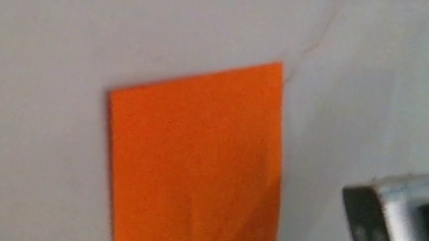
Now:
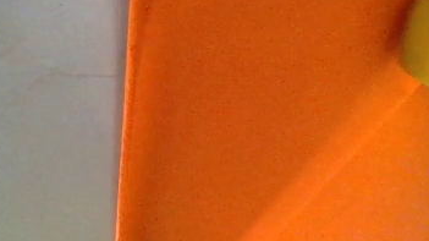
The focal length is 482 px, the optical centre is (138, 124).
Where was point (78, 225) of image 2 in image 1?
out of view
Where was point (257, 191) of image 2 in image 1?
out of view
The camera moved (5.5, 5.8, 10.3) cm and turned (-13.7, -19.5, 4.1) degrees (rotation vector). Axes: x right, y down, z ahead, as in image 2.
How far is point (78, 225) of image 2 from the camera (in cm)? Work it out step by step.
Match in image 1: out of view, so can't triangulate
Estimated depth ≈ 8.3 cm
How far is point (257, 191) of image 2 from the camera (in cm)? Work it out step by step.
Match in image 1: out of view, so can't triangulate
Estimated depth ≈ 9.4 cm
